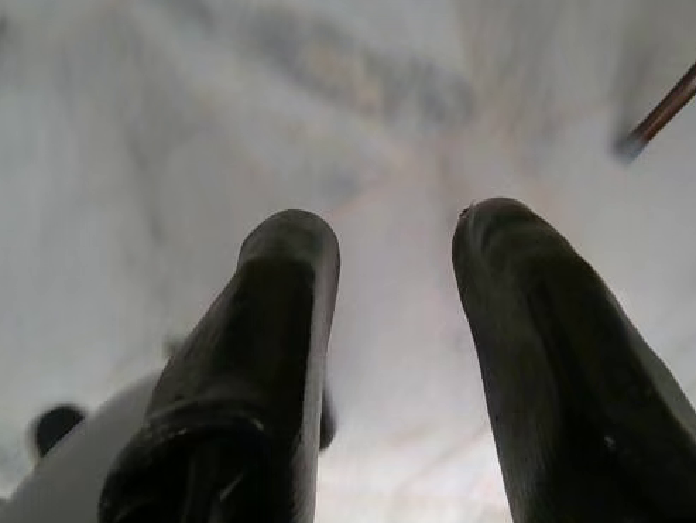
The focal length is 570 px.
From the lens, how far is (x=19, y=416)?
24.58 inches

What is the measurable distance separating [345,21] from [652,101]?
13.80 inches

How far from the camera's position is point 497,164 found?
2.003 feet

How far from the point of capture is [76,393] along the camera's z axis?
62.3 cm

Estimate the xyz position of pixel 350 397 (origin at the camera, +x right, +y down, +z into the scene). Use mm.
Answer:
(3, 152, 624)

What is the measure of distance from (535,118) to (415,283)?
0.729ft

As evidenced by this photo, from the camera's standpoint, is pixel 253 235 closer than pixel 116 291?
Yes

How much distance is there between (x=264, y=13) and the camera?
0.606 meters

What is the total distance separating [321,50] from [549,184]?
286 mm

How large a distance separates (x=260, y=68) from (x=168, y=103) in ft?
0.340

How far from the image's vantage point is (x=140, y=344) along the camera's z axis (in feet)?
2.034

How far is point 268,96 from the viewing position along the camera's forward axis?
0.609 m

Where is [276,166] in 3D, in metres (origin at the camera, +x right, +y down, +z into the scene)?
(-0.076, -0.101, 0.611)

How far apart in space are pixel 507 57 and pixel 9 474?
70.8cm

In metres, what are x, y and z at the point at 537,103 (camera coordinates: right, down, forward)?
(0.206, -0.171, 0.608)

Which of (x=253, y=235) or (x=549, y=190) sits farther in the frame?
(x=549, y=190)

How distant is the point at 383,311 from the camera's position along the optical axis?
24.32 inches

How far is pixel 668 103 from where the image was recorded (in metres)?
0.556

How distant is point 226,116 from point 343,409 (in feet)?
1.117

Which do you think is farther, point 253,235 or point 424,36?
point 424,36

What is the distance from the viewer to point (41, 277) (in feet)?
2.025
